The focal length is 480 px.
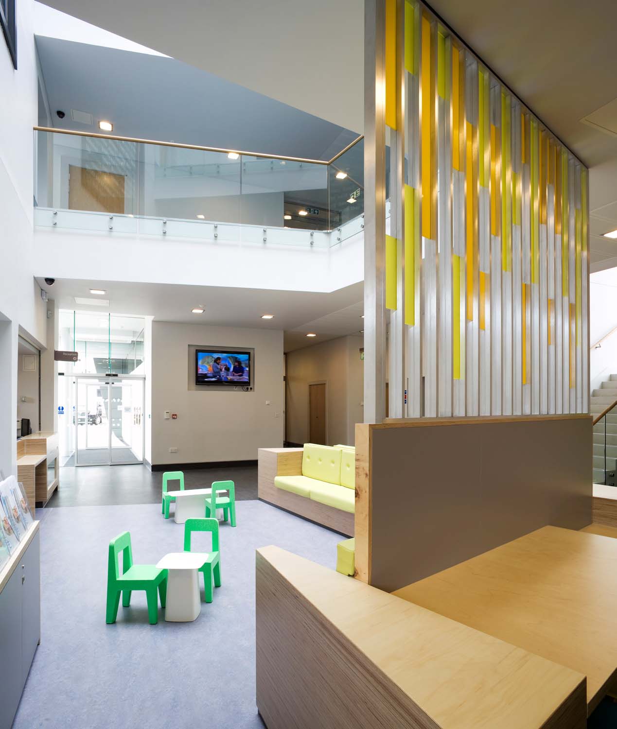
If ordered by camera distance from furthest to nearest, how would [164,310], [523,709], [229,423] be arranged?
[229,423] > [164,310] > [523,709]

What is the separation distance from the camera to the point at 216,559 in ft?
12.4

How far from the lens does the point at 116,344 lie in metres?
11.4

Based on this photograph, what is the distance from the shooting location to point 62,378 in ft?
37.1

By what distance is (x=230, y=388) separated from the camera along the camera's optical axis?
11.0m

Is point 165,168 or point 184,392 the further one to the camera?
point 184,392

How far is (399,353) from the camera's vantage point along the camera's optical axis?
6.75 ft

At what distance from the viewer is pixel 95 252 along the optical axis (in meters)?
6.89

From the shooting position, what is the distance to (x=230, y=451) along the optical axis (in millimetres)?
10961

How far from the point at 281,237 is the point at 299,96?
4.68 meters

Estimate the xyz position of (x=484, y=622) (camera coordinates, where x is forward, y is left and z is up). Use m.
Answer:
(1.71, -0.63, -0.92)

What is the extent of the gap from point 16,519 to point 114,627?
3.74ft

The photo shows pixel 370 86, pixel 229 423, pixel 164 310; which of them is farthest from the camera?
pixel 229 423

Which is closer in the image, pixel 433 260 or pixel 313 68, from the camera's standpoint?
pixel 433 260

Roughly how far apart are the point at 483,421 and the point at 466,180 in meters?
1.23

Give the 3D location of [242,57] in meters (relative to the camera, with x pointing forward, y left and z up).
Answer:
(2.61, 0.36, 1.66)

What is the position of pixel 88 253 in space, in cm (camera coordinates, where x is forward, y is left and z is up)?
(685, 313, 158)

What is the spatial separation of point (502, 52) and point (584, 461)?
2532 millimetres

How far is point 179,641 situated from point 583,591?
2.34m

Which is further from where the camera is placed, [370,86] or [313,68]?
[313,68]

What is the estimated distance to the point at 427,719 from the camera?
1.06 meters

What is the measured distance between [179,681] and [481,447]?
2.02 m

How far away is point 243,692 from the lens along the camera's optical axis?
249cm
